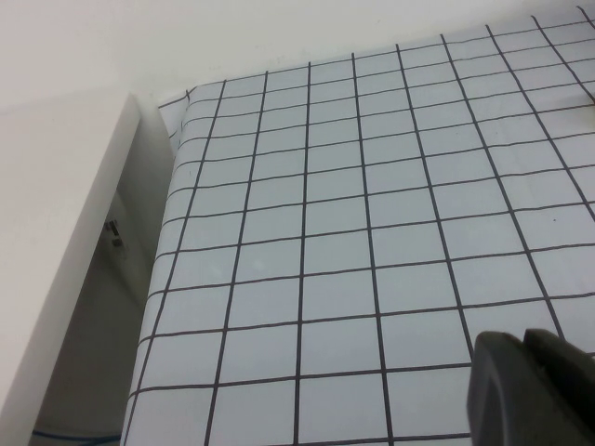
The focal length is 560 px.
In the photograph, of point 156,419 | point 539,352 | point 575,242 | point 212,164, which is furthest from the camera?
point 212,164

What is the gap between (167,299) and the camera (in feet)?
1.242

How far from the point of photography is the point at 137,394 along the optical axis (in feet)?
1.068

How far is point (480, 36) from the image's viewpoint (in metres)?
0.593

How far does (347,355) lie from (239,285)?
9.4 cm

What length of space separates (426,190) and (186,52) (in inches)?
12.89

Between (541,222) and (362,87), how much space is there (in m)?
0.248

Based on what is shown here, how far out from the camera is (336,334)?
33.1 centimetres

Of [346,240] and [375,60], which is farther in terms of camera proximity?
[375,60]

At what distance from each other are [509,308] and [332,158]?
20.4 cm

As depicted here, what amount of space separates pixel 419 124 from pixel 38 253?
12.81 inches

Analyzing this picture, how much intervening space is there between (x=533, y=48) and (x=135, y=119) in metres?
0.417

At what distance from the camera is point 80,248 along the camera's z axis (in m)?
0.450

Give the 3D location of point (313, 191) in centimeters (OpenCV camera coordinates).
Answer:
(1.1, -2.9, 44.1)

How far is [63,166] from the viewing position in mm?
528

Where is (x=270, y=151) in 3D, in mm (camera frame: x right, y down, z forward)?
(-26, -68, 497)

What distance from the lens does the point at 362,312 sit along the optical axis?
0.340 metres

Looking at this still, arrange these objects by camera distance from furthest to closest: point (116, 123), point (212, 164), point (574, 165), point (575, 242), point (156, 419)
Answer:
1. point (116, 123)
2. point (212, 164)
3. point (574, 165)
4. point (575, 242)
5. point (156, 419)

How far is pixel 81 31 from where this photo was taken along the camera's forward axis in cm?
58.6

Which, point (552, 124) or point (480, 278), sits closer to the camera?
point (480, 278)

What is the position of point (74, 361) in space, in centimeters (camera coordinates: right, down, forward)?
(-21.6, 12.8, 54.8)

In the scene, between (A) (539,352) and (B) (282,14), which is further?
(B) (282,14)

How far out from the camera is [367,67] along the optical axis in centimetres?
58.7
